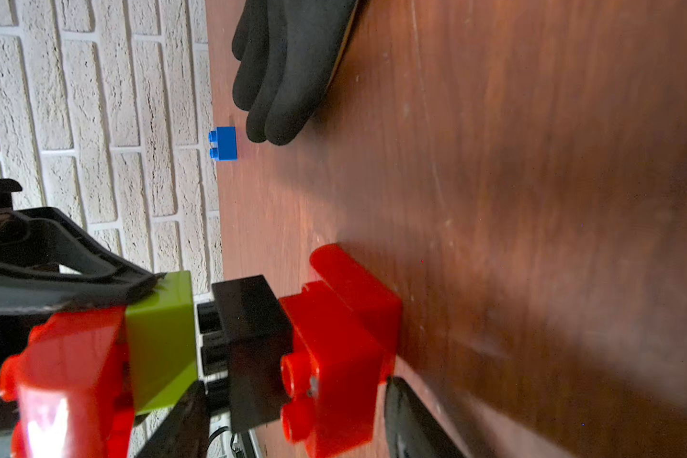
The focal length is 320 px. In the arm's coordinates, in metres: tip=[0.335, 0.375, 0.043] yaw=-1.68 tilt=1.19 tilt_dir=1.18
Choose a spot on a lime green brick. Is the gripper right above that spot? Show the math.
Lime green brick: at (161, 316)
Where the gripper would land: (302, 397)
Offset right in the picture ≈ -0.033 m
Offset up in the picture ≈ 0.016 m
Picture right, in the arm's axes = (cos(yaw), sin(yaw)) = (cos(-1.68), sin(-1.68)) = (-0.109, -0.994)
Picture up, in the arm's axes = (-sin(yaw), cos(yaw)) = (0.994, -0.109)
Move = offset right · picture right + offset up · picture up = -0.033 · (-0.109, -0.994) + 0.016 · (0.994, -0.109) = (0.020, 0.031) m
Target = tip + move = (0.335, 0.375) + (0.020, 0.031) = (0.355, 0.406) m
Distance to move = √(0.020² + 0.031²) = 0.037 m
Lined up (within 0.02 m)? 0.037 ≥ 0.02, so no
